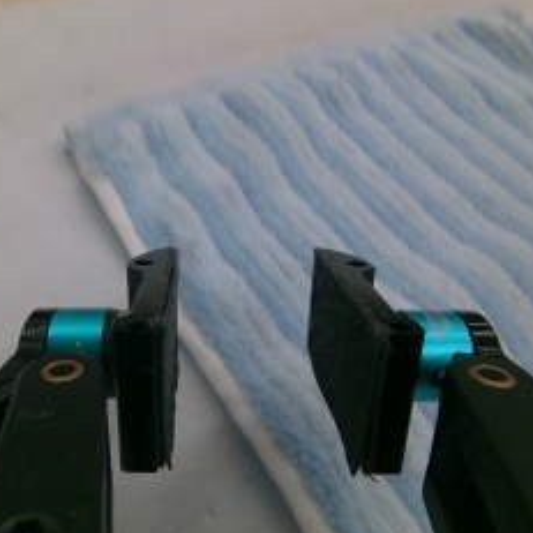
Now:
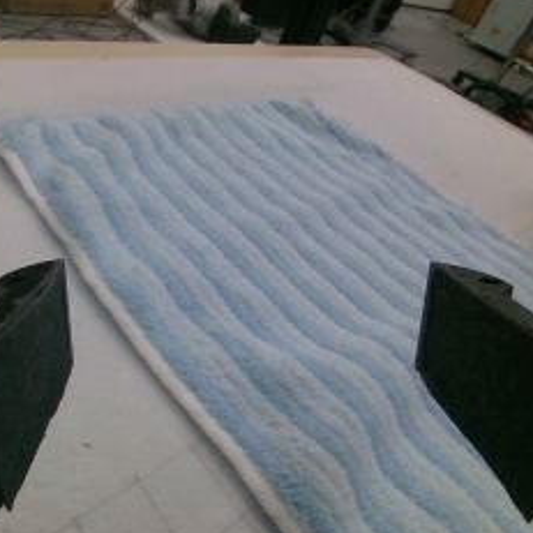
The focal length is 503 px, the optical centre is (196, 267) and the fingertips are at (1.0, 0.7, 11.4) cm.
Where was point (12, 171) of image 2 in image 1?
[106, 213]
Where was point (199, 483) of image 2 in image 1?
out of view
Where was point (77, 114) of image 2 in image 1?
[190, 87]
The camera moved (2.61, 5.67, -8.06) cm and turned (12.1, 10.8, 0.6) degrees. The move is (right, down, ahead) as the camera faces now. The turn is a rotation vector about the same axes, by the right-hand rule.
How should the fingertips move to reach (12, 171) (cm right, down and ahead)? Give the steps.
Same point in image 1: (106, 213)
Lens distortion: small
Corrected for the turn = (106, 213) rotated by (-12.1, -10.8, -0.6) degrees = (3, 321)
Shift in y = 321 - 171 = 150 px
Pixels from centre = 321 - 267 = 54 px
Depth = (focal length · move down - pixels from centre · move ahead) / shift = (503 · 5.67 - 54 · (-8.06)) / 150 = (2852.01 - (-435.24)) / 150 = 3287.25 / 150 = 21.9 cm
Right of the camera = (x - centre x) · depth / focal length = (12 - 196) · 21.9 / 503 = -8.0 cm
Down from the camera = (y - centre y) · depth / focal length = (171 - 267) · 21.9 / 503 = -4.2 cm
From the fingertips = (right, down, depth) - fingertips = (-8.0, -4.2, 21.9) - (1.0, 0.7, 11.4) = (-9.0, -4.9, 10.5) cm
Between the fingers? no
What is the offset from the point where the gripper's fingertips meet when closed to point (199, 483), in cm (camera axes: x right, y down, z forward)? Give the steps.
Same point in image 1: out of view, so can't triangulate
Depth ≈ 14.3 cm
Right of the camera = (x - centre x) · depth / focal length = (199 - 196) · 14.3 / 503 = 0.1 cm
Down from the camera = (y - centre y) · depth / focal length = (483 - 267) · 14.3 / 503 = 6.1 cm
From the fingertips = (right, down, depth) - fingertips = (0.1, 6.1, 14.3) - (1.0, 0.7, 11.4) = (-0.9, 5.4, 2.9) cm
Between the fingers? no
